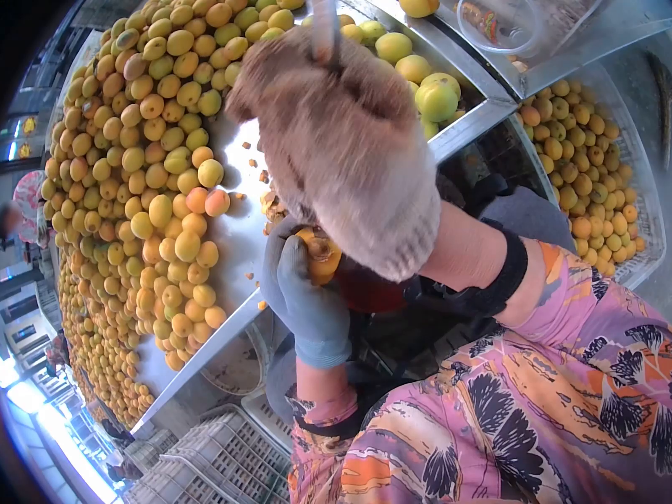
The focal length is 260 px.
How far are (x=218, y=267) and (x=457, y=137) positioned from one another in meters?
0.389

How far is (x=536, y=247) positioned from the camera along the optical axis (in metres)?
0.143

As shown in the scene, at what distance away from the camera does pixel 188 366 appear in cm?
41.6

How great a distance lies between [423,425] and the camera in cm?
17.7

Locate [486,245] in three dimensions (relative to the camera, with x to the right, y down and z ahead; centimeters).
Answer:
(8.3, -0.4, 12.6)

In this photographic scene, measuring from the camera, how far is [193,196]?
0.353 m

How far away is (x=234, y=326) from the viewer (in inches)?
13.43

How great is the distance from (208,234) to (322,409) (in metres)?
0.318

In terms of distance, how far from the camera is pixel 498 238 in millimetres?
131

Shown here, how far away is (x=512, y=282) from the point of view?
13.2cm

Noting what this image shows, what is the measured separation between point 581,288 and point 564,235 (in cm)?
8.0

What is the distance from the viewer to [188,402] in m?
1.279

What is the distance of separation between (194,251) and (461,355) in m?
0.380

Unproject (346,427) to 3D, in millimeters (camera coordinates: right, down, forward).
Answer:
(5, 205, 253)

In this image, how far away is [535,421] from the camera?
10.5 centimetres

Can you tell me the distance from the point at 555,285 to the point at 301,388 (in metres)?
0.248

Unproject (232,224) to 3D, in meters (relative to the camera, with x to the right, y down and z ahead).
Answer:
(-0.158, -0.043, 0.372)
